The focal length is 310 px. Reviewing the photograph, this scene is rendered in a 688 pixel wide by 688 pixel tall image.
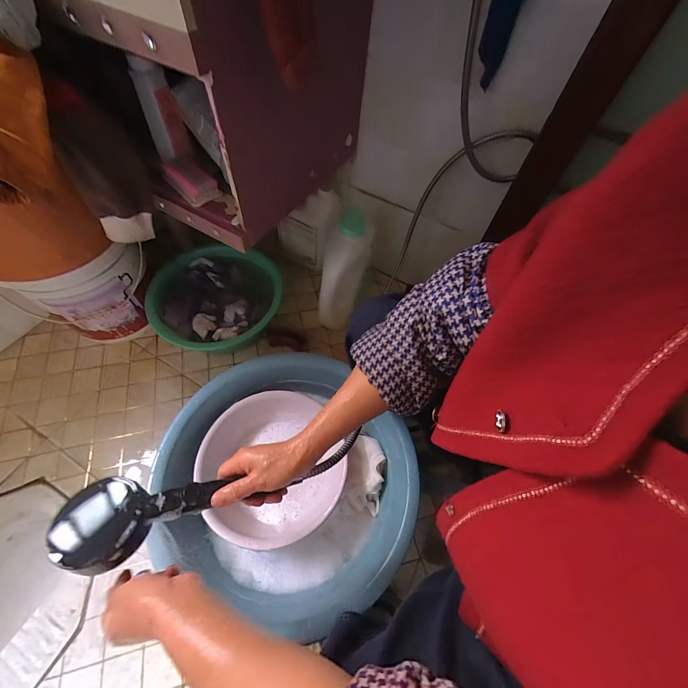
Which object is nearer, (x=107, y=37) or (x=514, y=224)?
(x=107, y=37)

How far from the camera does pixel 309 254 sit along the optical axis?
1.03 m

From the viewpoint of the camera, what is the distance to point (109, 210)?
52.0cm

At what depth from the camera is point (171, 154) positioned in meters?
0.64

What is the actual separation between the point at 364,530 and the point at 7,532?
0.82m

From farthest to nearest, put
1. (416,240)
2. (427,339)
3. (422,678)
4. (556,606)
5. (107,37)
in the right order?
(416,240), (107,37), (427,339), (422,678), (556,606)

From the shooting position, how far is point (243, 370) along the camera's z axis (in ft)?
2.26

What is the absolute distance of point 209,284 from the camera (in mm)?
913

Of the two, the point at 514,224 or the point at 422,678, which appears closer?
the point at 422,678

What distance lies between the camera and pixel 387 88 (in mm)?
692

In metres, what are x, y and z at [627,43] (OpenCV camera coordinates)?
(0.390, -0.415, 0.434)

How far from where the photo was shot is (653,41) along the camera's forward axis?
42.8 centimetres

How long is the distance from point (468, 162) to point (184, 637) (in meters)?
0.84

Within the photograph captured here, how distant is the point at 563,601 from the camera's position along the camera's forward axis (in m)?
0.17

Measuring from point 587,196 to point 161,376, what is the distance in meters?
0.98

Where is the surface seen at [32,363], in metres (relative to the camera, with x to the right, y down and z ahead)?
(-0.882, 0.054, 0.873)

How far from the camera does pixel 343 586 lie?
1.820 ft

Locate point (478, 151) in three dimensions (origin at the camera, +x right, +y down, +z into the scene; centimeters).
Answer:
(27.1, -39.3, 63.6)

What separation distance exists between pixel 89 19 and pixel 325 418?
60.3 centimetres

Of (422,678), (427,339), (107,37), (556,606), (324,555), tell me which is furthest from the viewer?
(324,555)

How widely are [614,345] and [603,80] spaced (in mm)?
533

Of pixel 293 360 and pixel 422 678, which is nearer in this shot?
pixel 422 678

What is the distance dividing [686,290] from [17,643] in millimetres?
1106
